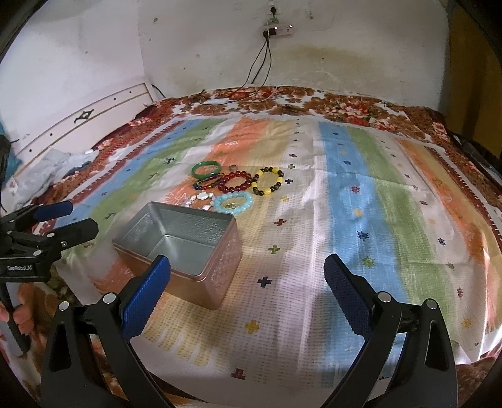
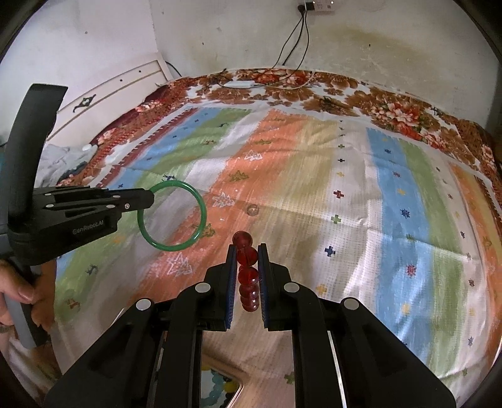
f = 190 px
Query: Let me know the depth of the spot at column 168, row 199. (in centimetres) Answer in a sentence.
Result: The spot at column 168, row 199 is at a depth of 34.3 cm.
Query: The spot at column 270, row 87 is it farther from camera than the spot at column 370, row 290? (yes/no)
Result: Yes
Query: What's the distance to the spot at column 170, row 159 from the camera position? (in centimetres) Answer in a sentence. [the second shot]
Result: The z-distance from the camera to the spot at column 170, row 159 is 43.8 cm.
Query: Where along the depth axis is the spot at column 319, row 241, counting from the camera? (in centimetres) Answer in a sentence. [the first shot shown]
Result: In camera coordinates, the spot at column 319, row 241 has a depth of 26.3 cm.
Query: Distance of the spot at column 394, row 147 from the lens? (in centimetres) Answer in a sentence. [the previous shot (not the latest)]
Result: The range from the camera to the spot at column 394, row 147 is 52.1 cm.
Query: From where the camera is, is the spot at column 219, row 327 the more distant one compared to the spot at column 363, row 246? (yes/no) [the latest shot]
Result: No
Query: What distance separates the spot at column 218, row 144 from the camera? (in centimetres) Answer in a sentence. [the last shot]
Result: The camera sees the spot at column 218, row 144 at a depth of 46.1 cm.
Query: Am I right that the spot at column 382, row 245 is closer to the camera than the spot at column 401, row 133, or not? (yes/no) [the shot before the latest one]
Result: Yes
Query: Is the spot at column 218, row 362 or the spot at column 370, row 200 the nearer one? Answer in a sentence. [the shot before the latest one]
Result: The nearer to the camera, of the spot at column 218, row 362 and the spot at column 370, row 200, is the spot at column 218, row 362.
